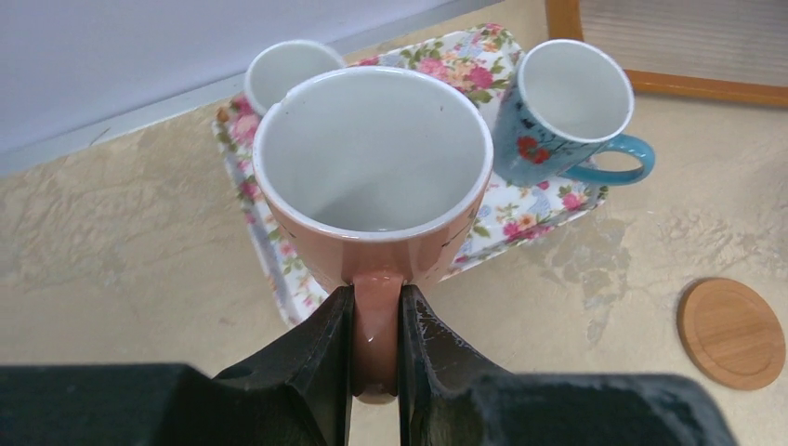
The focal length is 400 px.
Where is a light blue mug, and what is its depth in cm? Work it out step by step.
Position in the image: (567, 102)
Edge pixels: (571, 40), (574, 178)
Span in the image = sqrt((574 - 571)**2 + (178 - 40)**2) = 138 px
Real span ~ 10.7 cm
Distance from the camera = focal length * real span / span in the image = 400 * 10.7 / 138 = 31.0 cm
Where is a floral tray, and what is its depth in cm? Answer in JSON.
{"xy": [468, 58], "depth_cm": 39.6}
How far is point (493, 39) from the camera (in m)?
0.403
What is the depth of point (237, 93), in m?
0.376
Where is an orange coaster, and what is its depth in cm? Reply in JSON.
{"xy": [728, 324], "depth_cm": 33.1}
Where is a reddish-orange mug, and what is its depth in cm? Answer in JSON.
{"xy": [373, 150], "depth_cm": 17.8}
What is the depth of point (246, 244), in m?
0.318
